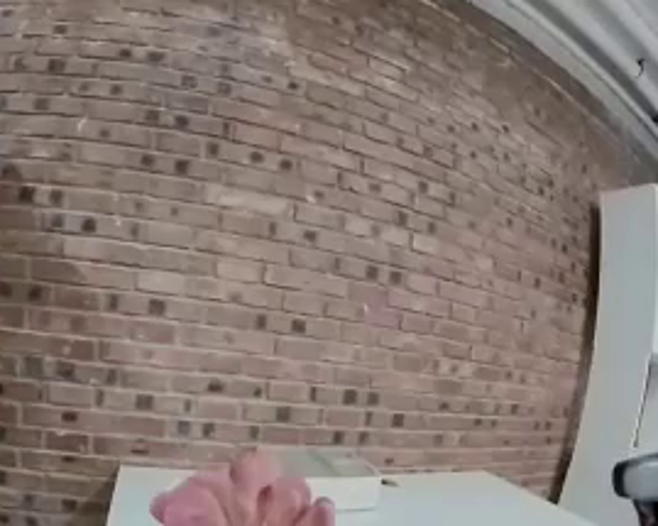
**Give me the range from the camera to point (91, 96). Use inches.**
31.7 in

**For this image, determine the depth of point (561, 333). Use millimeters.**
1461 mm

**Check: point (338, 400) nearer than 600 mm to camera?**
No

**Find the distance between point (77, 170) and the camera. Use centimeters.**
76.5 cm

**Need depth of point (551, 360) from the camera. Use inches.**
55.8 in

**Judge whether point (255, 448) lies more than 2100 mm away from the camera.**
No

